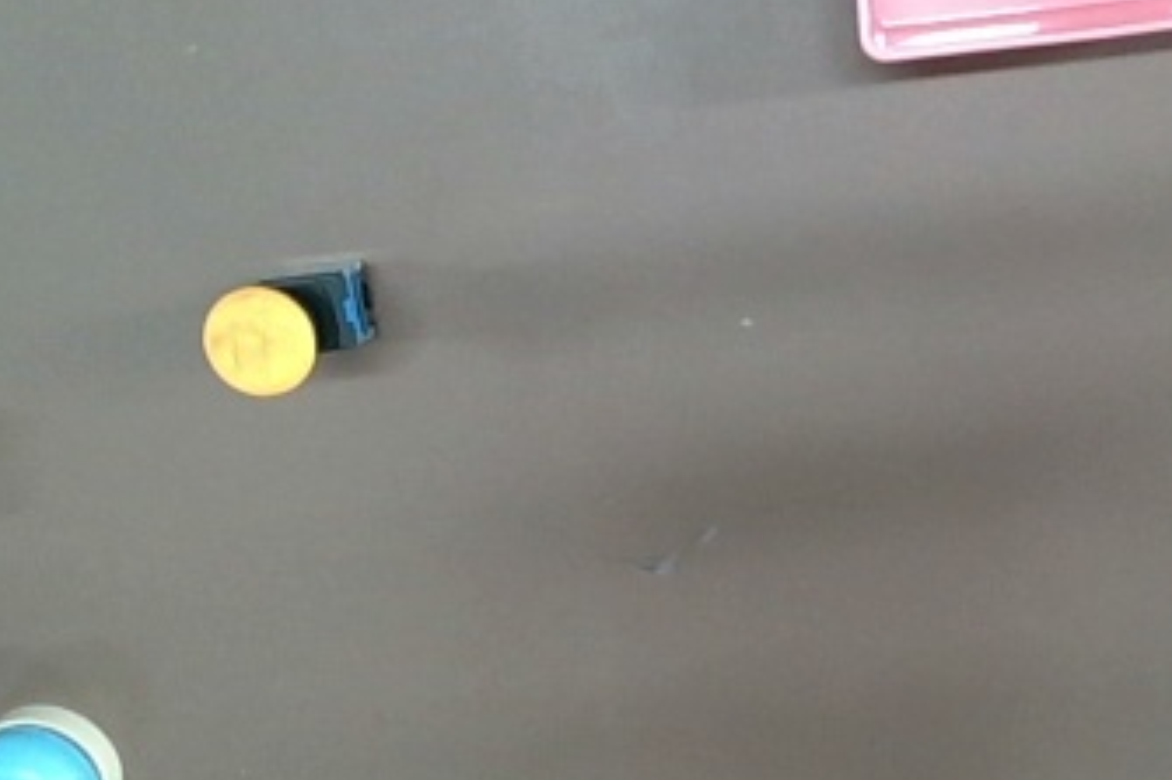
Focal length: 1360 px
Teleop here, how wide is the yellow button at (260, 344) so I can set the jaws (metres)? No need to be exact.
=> I'd say 0.04 metres.
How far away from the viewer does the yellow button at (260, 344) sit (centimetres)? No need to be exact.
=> Somewhere near 47 centimetres.
